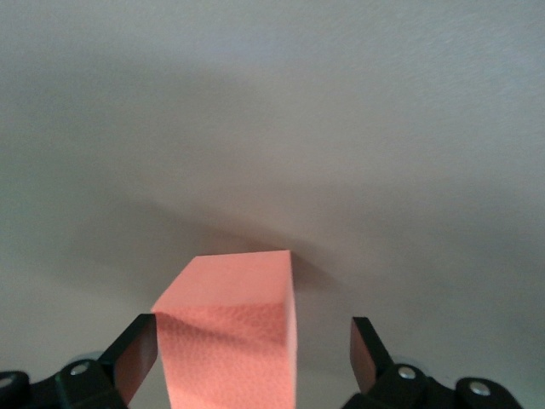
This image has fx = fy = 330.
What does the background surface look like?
plain, smooth and grey

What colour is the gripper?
mostly black

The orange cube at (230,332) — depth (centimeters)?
About 13.8 centimetres.

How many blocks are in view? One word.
one

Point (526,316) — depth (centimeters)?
About 19.6 centimetres.

